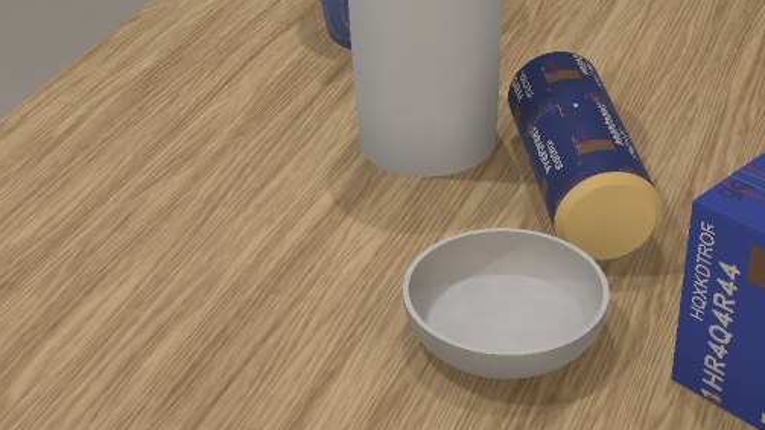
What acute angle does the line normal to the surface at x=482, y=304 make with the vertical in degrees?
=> About 0 degrees.
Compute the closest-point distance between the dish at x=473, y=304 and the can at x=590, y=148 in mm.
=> About 7 mm.
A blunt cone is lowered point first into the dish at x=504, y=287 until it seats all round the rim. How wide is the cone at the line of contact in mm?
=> About 90 mm.
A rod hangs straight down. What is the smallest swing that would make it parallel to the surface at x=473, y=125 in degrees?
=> About 2 degrees.
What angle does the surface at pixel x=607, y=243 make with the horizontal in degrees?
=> About 90 degrees.
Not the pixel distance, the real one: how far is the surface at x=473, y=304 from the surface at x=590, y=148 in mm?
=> About 98 mm.
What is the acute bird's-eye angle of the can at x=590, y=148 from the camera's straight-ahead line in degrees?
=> About 4 degrees.
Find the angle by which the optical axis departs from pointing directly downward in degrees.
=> About 55 degrees.
